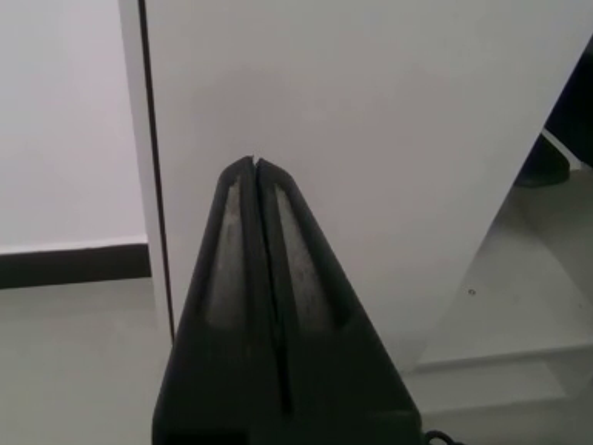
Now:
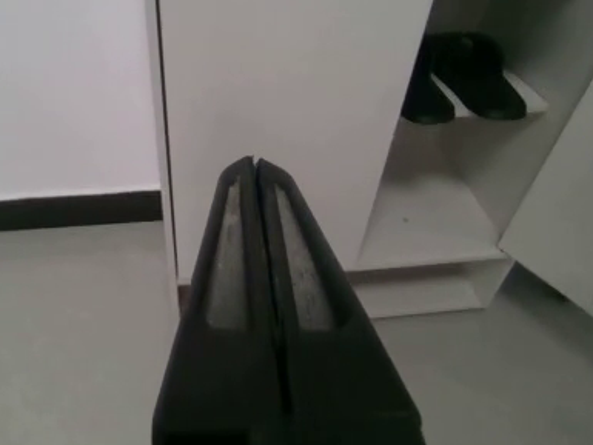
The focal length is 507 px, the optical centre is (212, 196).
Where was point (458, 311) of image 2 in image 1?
[535, 405]
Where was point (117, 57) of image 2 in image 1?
[95, 84]
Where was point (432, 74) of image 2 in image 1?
hidden
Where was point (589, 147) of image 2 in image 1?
out of view
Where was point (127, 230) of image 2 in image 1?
[113, 291]
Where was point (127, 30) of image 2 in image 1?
[106, 48]
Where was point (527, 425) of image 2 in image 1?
out of view
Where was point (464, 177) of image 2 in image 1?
[543, 233]
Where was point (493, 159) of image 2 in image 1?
out of view
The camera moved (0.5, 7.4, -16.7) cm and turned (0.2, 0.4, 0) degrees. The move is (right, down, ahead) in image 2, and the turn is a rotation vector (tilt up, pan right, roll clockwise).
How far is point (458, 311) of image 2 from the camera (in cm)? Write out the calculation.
Same point in image 1: (535, 405)
Lens distortion: small
Corrected for the turn = (535, 405) rotated by (-0.2, -0.4, 0) degrees = (531, 406)
Shift in y = 406 - 311 = 95 px
Pixels from centre = 406 - 196 = 210 px
Depth = (focal length * move down - pixels from centre * move ahead) / shift = (507 * 7.4 - 210 * (-16.7)) / 95 = (3751.8 - (-3507)) / 95 = 7258.8 / 95 = 76.4 cm
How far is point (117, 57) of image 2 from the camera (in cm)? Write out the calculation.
Same point in image 1: (95, 84)
Lens distortion: small
Corrected for the turn = (95, 84) rotated by (-0.2, -0.4, 0) degrees = (91, 86)
Shift in y = 86 - 57 = 29 px
Pixels from centre = 86 - 196 = -110 px
Depth = (focal length * move down - pixels from centre * move ahead) / shift = (507 * 7.4 - (-110) * (-16.7)) / 29 = (3751.8 - 1837) / 29 = 1914.8 / 29 = 66.0 cm
